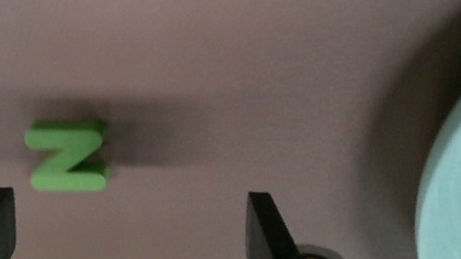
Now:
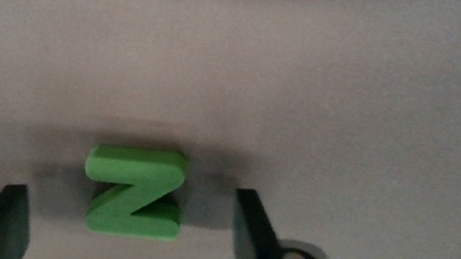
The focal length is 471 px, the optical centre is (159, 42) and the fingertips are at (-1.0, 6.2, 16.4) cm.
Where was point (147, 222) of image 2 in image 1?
[79, 177]
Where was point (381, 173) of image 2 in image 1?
[256, 118]
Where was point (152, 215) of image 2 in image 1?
[83, 171]
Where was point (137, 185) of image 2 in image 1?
[67, 149]
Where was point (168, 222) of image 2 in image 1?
[96, 175]
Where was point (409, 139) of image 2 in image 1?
[275, 91]
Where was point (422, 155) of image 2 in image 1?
[287, 103]
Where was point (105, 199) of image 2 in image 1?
[44, 161]
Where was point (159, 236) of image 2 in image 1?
[91, 187]
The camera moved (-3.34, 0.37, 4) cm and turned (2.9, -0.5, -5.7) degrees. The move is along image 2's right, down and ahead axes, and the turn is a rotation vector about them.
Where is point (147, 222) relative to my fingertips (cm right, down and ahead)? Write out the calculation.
Same point in image 1: (79, 177)
Lens distortion: small
Corrected for the turn = (79, 177) rotated by (-2.9, 0.5, 5.7) degrees = (68, 194)
Shift in x = 68 - 147 = -79 px
Pixels from centre = 68 - 159 = -91 px
Depth = (focal length * move right - pixels from centre * move ahead) / shift = (471 * (-3.34) - (-91) * 4) / (-79) = (-1573.14 - (-364)) / (-79) = -1209.14 / (-79) = 15.3 cm
Right of the camera = (x - centre x) * depth / focal length = (147 - 159) * 15.3 / 471 = -0.4 cm
Down from the camera = (y - centre y) * depth / focal length = (222 - 42) * 15.3 / 471 = 5.8 cm
Offset = (right, down, depth) - fingertips = (-0.4, 5.8, 15.3) - (-1.0, 6.2, 16.4) = (0.6, -0.4, -1.1) cm
Between the fingers? yes
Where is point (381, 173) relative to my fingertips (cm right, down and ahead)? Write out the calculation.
Same point in image 1: (256, 118)
Lens distortion: small
Corrected for the turn = (256, 118) rotated by (-2.9, 0.5, 5.7) degrees = (252, 152)
Shift in x = 252 - 381 = -129 px
Pixels from centre = 252 - 159 = 93 px
Depth = (focal length * move right - pixels from centre * move ahead) / shift = (471 * (-3.34) - 93 * 4) / (-129) = (-1573.14 - 372) / (-129) = -1945.14 / (-129) = 15.1 cm
Right of the camera = (x - centre x) * depth / focal length = (381 - 159) * 15.1 / 471 = 7.1 cm
Down from the camera = (y - centre y) * depth / focal length = (173 - 42) * 15.1 / 471 = 4.2 cm
Offset = (right, down, depth) - fingertips = (7.1, 4.2, 15.1) - (-1.0, 6.2, 16.4) = (8.1, -2.0, -1.3) cm
Between the fingers? no
